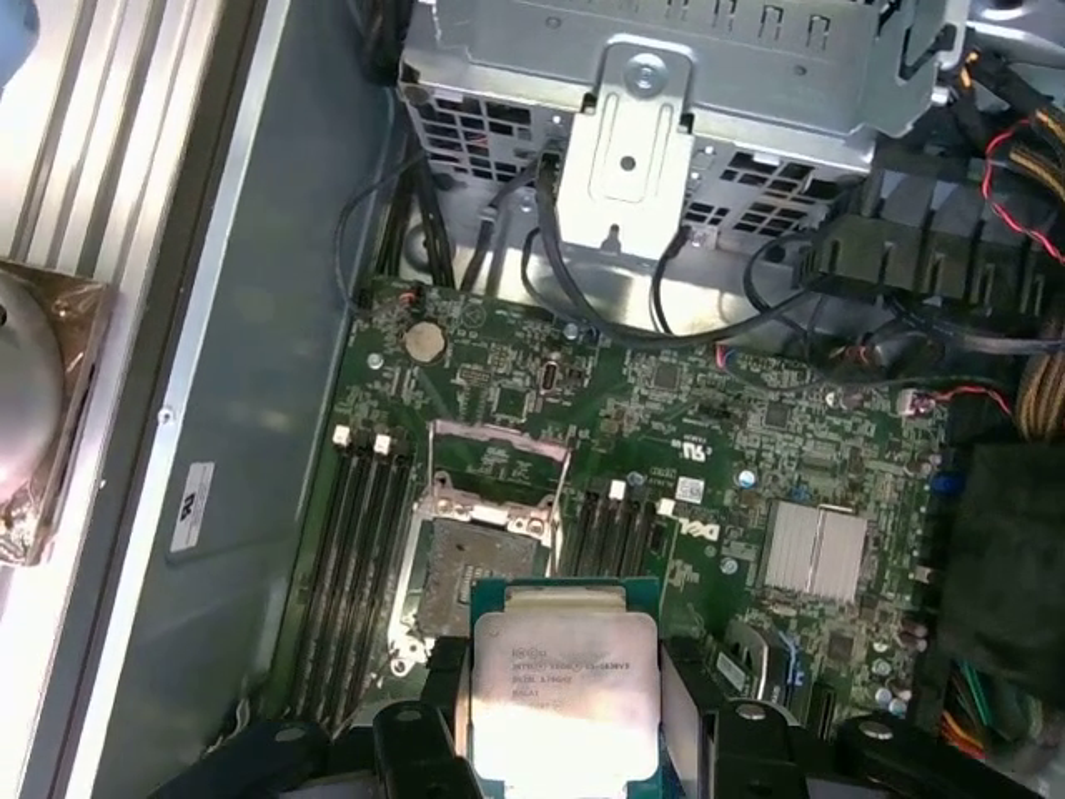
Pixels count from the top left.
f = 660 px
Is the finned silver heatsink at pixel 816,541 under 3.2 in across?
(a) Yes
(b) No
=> (a)
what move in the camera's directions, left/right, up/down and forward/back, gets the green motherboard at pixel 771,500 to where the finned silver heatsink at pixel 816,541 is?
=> right 0.7 in, down 0.7 in and back 0.4 in
